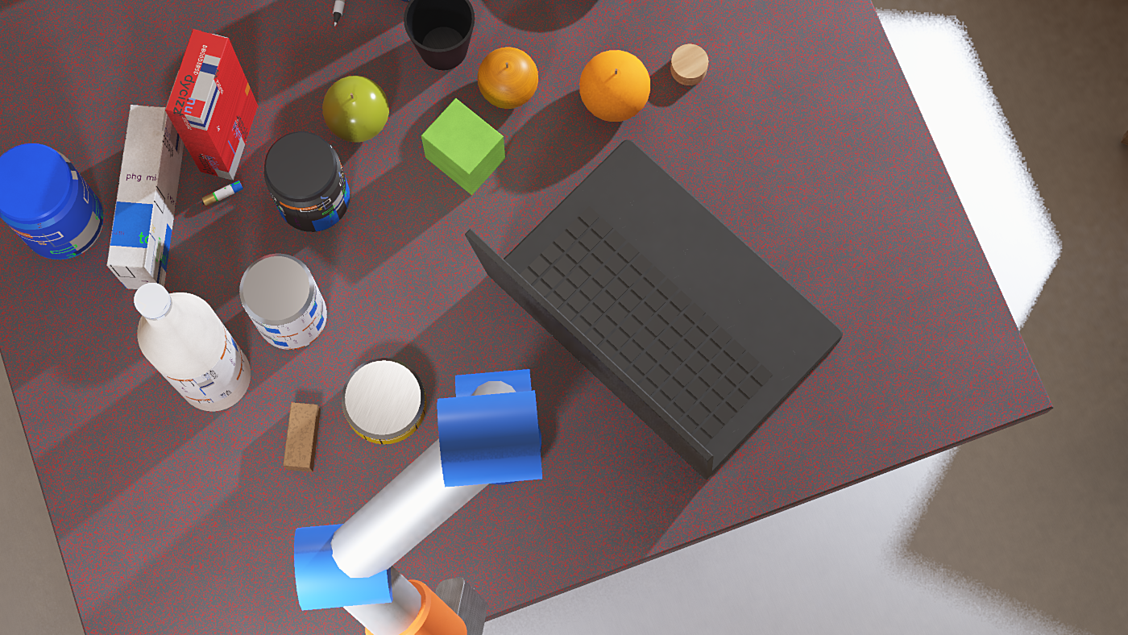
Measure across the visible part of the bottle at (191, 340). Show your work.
Real size ≈ 7.3 cm
Edge pixels: (160, 371), (217, 317)
Size in pixels = sqrt((217 - 160)^2 + (371 - 317)^2) = 79 px
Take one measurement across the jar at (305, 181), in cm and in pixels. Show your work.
Real size ≈ 7.5 cm
Edge pixels: (271, 193), (342, 169)
Size in pixels = sqrt((342 - 271)^2 + (193 - 169)^2) = 75 px
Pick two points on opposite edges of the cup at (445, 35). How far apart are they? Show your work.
Real size ≈ 7.1 cm
Edge pixels: (408, 35), (470, 35)
Size in pixels = 470 - 408 = 62 px
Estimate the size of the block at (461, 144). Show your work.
Real size ≈ 8.3 cm
Edge pixels: (433, 121), (493, 170)
Size in pixels = sqrt((493 - 433)^2 + (170 - 121)^2) = 77 px
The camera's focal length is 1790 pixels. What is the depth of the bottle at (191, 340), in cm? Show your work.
Depth = focal length * real size / size in pixels = 1790 * 7.3 / 79 = 165.4 cm
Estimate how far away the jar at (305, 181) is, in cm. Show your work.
Depth = focal length * real size / size in pixels = 1790 * 7.5 / 75 = 179.0 cm
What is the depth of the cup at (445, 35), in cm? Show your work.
Depth = focal length * real size / size in pixels = 1790 * 7.1 / 62 = 205.0 cm
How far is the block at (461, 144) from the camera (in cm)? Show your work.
Depth = focal length * real size / size in pixels = 1790 * 8.3 / 77 = 192.9 cm
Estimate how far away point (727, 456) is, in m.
1.832
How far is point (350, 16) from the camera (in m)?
1.965
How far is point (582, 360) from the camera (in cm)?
181.7
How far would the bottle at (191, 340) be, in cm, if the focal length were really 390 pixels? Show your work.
Depth = focal length * real size / size in pixels = 390 * 7.3 / 79 = 36.0 cm
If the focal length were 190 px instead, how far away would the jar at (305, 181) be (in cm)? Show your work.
Depth = focal length * real size / size in pixels = 190 * 7.5 / 75 = 19.0 cm
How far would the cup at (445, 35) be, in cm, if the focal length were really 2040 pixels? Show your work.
Depth = focal length * real size / size in pixels = 2040 * 7.1 / 62 = 233.6 cm
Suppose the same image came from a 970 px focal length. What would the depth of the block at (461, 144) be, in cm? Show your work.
Depth = focal length * real size / size in pixels = 970 * 8.3 / 77 = 104.6 cm
